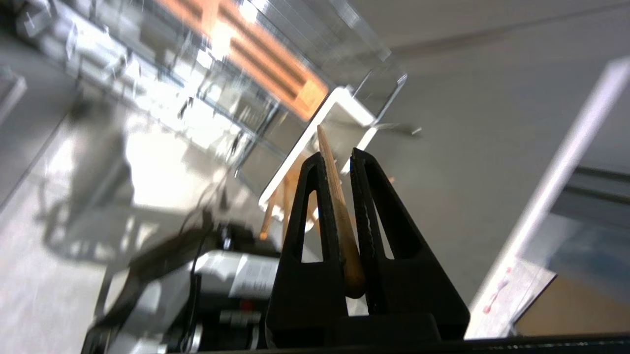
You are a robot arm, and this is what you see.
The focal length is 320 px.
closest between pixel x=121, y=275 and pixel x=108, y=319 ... Pixel x=108, y=319.
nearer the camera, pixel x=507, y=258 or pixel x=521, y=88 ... Pixel x=507, y=258.
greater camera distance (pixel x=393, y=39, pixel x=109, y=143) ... Pixel x=109, y=143.
